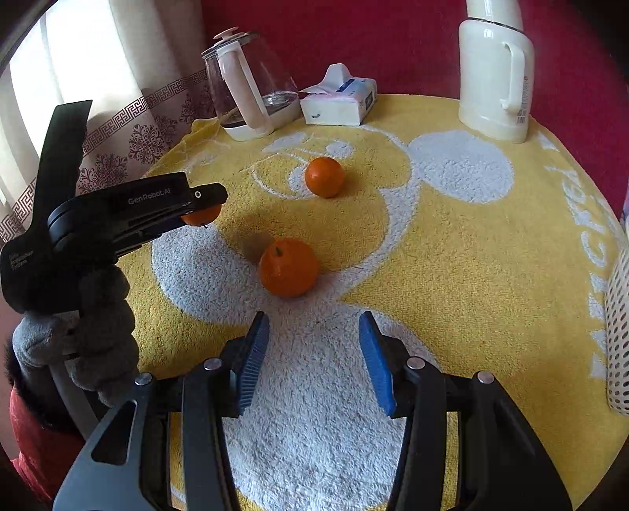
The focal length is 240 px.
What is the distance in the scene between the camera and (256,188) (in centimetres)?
26.3

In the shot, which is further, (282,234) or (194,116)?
(194,116)

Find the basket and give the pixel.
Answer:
(619, 334)

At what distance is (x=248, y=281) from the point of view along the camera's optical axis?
0.19m

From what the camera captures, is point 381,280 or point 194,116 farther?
point 194,116

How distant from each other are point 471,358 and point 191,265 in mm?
241

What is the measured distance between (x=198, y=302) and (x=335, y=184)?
6.22 inches

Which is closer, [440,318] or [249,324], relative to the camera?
[440,318]

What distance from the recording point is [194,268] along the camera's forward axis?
0.21 m

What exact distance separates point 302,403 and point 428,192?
201 millimetres

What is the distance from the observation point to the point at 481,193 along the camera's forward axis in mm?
186

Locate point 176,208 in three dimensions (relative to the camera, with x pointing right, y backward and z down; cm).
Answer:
(-7.8, -12.3, -2.9)

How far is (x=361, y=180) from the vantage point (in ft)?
0.76

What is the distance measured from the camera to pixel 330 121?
328 mm

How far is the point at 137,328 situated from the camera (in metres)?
0.18

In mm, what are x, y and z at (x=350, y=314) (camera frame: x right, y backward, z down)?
(25, -152, 36)

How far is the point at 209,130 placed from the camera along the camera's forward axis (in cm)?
41.5

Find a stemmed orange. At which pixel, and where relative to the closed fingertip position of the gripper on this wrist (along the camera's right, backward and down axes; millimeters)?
[289,267], offset (-15, -20, -30)

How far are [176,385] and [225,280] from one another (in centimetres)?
12.9
